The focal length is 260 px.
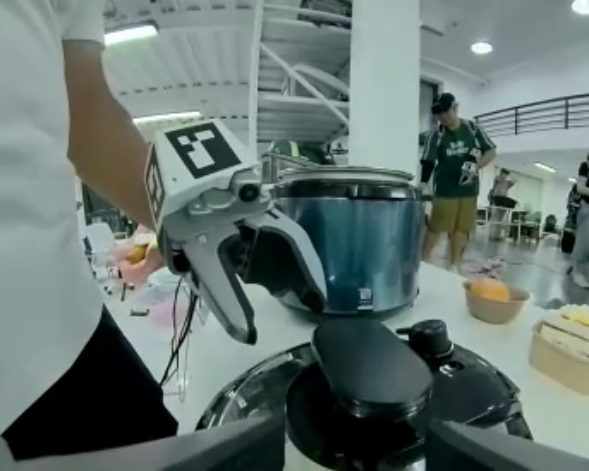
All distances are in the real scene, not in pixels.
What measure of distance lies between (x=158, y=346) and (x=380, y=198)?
205.6 cm

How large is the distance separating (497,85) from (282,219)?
8.727 metres

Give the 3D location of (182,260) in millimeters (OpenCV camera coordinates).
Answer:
(-101, 20, 236)

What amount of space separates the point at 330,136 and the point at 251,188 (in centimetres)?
190.2

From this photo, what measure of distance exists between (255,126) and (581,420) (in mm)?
1389

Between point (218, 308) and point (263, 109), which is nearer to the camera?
point (218, 308)

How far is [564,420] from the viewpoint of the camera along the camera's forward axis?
114 millimetres

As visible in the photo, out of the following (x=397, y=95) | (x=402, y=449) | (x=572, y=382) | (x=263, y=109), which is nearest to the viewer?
(x=402, y=449)

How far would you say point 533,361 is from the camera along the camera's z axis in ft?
0.655

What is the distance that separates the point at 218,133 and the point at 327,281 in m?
0.208

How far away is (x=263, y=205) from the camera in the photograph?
26.0 cm

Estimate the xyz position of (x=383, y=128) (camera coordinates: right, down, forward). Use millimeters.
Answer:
(362, -476, 1076)

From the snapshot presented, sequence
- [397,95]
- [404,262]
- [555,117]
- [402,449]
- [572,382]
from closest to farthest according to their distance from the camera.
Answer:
1. [402,449]
2. [572,382]
3. [404,262]
4. [397,95]
5. [555,117]

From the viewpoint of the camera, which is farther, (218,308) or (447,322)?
(447,322)

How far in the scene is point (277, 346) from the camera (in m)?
0.331

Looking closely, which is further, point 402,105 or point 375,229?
point 402,105

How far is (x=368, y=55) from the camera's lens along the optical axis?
41.42 inches

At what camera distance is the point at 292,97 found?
1275 mm

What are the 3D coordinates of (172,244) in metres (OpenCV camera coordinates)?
(-0.102, 0.005, 0.220)

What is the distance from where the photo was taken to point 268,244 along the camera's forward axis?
264 mm

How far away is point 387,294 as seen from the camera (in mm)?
331

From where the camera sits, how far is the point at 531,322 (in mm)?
296

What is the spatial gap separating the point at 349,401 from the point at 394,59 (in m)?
1.341
